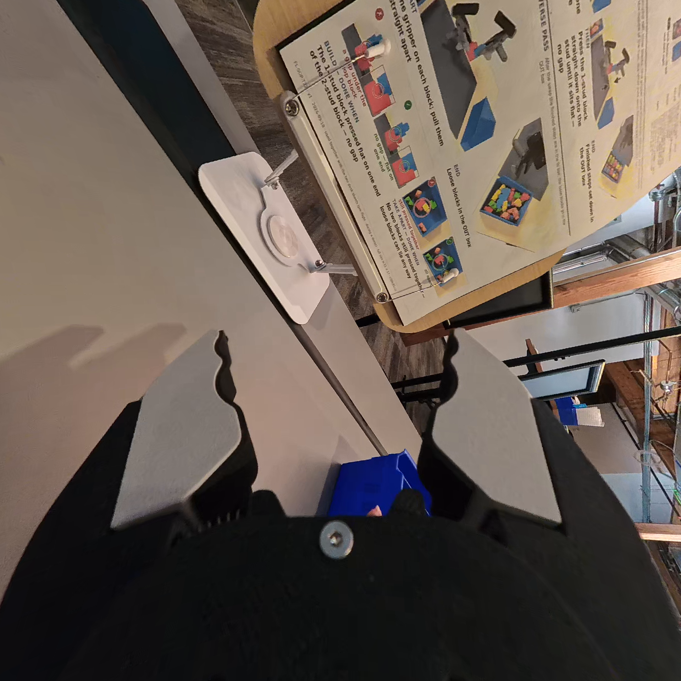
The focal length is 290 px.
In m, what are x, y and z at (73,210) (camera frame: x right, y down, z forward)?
(-0.195, -0.095, 0.208)

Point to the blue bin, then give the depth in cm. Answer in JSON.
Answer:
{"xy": [372, 486], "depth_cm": 36.0}

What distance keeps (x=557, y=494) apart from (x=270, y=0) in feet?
1.15

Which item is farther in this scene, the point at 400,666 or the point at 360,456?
the point at 360,456

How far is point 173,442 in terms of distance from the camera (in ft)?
0.24

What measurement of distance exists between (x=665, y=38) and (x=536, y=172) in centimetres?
16.4

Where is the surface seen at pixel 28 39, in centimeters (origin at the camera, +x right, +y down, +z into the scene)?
(-22.9, -22.1, 20.9)

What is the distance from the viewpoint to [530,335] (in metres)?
4.79

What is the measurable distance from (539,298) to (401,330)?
0.69 metres

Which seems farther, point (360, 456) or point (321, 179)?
point (360, 456)

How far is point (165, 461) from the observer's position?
0.221 ft

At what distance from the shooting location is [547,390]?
862 mm

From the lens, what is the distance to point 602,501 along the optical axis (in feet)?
0.20

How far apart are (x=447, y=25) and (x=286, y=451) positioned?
0.42 m

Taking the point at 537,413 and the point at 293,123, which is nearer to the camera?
the point at 537,413

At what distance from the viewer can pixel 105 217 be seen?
0.23m

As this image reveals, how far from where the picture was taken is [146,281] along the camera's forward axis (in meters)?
0.24

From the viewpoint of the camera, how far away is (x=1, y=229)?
0.17 m
